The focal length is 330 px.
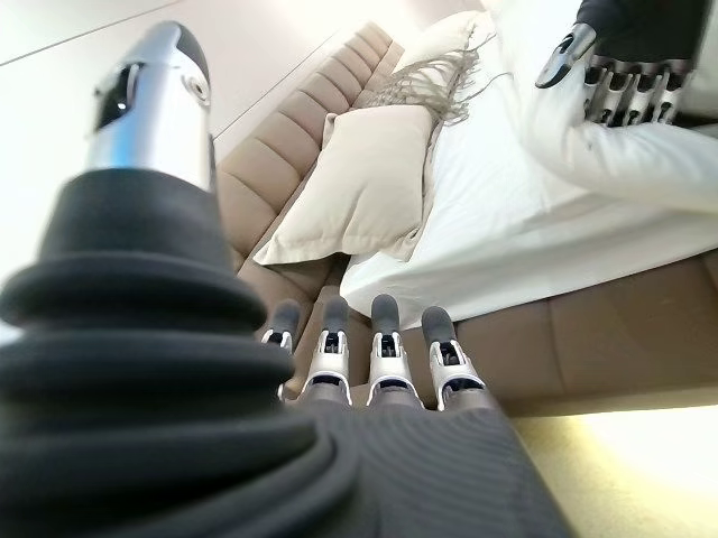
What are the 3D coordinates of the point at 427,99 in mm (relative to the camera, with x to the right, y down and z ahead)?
(306, -543, 1027)

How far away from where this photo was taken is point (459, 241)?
61.5cm

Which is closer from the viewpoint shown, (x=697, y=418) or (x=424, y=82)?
(x=697, y=418)

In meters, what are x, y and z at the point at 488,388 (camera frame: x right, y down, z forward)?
(0.282, 0.200, 0.590)

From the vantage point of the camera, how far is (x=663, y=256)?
459mm

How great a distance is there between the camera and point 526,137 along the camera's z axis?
0.594 meters

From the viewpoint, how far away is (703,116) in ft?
1.319

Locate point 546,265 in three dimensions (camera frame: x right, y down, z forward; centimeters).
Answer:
(35.9, -1.7, 55.0)

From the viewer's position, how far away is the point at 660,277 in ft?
1.530

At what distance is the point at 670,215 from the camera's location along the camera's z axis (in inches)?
16.95

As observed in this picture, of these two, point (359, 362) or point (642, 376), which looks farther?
point (359, 362)

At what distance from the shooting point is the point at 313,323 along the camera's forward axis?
0.831 metres

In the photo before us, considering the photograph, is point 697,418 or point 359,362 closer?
point 697,418

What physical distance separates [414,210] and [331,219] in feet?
0.642

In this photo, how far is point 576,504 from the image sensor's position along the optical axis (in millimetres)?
537

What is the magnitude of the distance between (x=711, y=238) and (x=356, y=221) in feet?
1.889

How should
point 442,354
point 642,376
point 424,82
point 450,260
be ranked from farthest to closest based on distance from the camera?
1. point 424,82
2. point 450,260
3. point 642,376
4. point 442,354

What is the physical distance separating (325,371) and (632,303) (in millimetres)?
570

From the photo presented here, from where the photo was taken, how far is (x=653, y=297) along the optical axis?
1.522ft

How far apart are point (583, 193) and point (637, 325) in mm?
201

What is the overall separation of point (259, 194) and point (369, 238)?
374 millimetres

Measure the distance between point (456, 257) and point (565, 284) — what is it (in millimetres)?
177

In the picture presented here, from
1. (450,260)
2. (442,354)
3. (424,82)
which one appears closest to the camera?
(442,354)
